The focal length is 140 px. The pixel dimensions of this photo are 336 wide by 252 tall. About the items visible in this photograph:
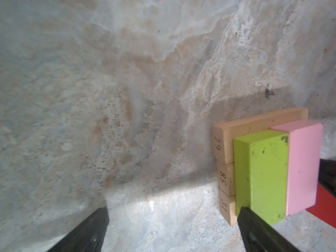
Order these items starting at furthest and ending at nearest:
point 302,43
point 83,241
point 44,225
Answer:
point 302,43, point 44,225, point 83,241

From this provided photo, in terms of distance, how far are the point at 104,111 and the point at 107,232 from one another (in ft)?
0.260

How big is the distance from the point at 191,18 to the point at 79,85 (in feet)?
0.253

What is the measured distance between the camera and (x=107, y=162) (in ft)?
0.301

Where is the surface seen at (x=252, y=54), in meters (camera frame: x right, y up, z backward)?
(0.062, 0.048, -0.104)

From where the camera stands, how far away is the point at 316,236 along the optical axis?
15.3cm

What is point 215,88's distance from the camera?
0.101m

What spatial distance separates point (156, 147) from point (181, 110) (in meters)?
0.029

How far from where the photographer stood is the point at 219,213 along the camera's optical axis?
0.384 ft

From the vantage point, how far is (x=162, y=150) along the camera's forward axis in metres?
0.099

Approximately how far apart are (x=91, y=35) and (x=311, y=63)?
16.5 cm

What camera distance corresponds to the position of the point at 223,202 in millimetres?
108

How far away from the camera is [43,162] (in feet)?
0.276

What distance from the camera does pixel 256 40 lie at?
103 mm

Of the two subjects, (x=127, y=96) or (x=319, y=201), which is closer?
(x=127, y=96)

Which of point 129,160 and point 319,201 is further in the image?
point 319,201

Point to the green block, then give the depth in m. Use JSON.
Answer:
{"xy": [262, 174], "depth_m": 0.087}

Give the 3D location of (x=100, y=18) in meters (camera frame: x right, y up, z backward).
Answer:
(-0.036, 0.055, -0.082)
